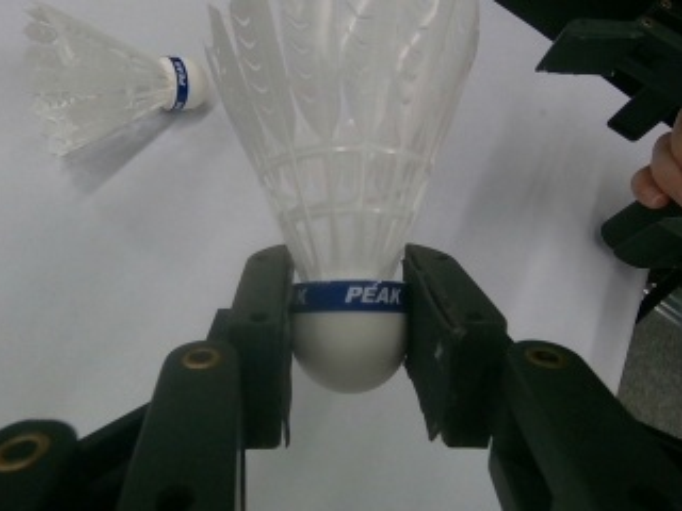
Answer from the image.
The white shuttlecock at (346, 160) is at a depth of 0.08 m.
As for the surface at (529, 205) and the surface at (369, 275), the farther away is the surface at (529, 205).
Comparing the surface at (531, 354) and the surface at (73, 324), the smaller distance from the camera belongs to the surface at (531, 354).
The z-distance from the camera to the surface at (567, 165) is 0.33 m.
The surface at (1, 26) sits 0.23 m from the camera.
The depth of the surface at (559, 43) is 0.21 m.
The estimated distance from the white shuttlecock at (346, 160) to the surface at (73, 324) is 0.16 m.
